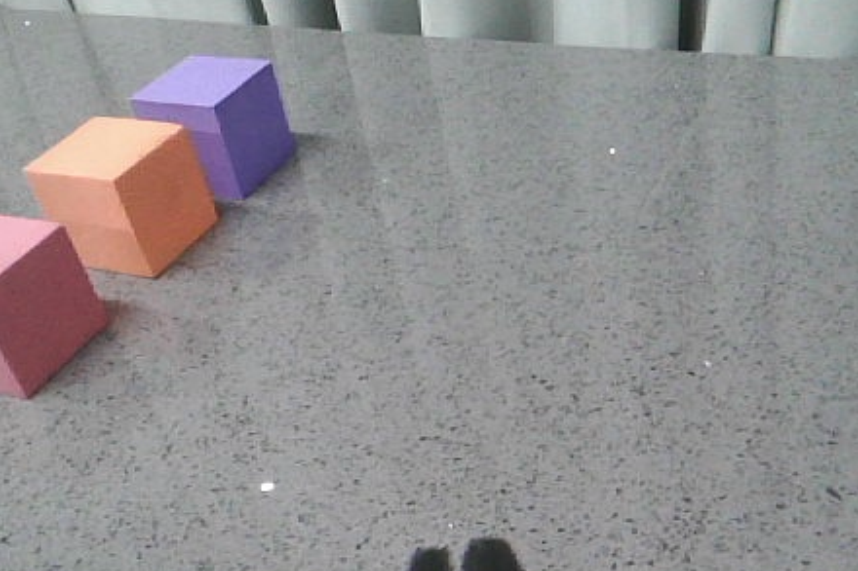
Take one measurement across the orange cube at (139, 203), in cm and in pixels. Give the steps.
True size ≈ 8.8 cm
Opposite edges: (81, 125), (179, 256)
Size in the image = √((179 - 81)² + (256 - 125)²) = 164 px
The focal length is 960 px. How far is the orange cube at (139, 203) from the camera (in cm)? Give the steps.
Depth = focal length · true size / size in the image = 960 · 8.8 / 164 = 51.5 cm
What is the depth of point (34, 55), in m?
0.80
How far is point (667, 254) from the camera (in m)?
0.47
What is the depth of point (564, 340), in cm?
42.8
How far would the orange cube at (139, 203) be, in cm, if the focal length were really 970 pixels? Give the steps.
Depth = focal length · true size / size in the image = 970 · 8.8 / 164 = 52.0 cm
